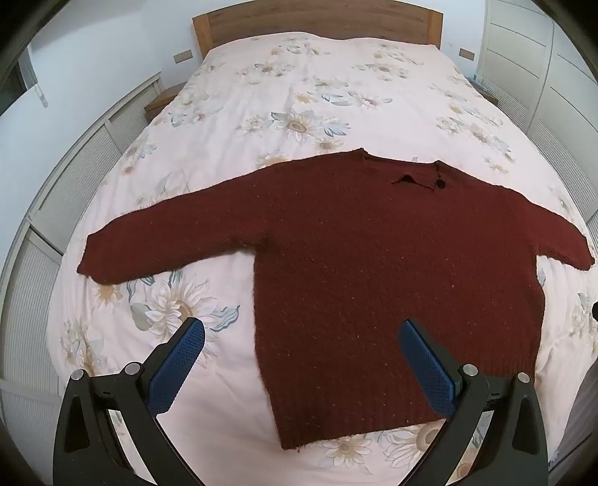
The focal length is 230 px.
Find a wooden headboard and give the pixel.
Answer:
(318,22)

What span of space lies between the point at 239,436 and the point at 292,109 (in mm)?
698

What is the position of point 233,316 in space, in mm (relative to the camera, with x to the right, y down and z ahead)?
(-88, 82, 278)

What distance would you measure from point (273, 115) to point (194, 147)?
0.729 feet

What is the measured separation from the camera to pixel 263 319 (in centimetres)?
27.0

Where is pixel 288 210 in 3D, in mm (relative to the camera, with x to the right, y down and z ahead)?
(-19, -61, 326)

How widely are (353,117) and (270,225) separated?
39.5cm

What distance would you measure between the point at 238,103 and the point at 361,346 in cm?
73.8

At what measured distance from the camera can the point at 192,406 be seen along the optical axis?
0.719ft

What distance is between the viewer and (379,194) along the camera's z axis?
33.9 cm

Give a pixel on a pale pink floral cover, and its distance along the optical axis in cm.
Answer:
(299,93), 60.5 cm

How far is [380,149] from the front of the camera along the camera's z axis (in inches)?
16.54

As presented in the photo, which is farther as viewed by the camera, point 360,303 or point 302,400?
point 360,303

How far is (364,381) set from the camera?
0.220m

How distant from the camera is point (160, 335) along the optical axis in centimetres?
26.5

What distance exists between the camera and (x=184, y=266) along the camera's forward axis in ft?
1.039

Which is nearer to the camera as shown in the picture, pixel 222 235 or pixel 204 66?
pixel 222 235

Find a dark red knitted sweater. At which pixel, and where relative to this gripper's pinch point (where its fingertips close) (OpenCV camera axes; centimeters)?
[373,261], offset (9.4, -2.2, 15.9)

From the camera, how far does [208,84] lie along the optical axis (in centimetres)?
77.1

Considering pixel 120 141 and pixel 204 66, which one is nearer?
pixel 204 66
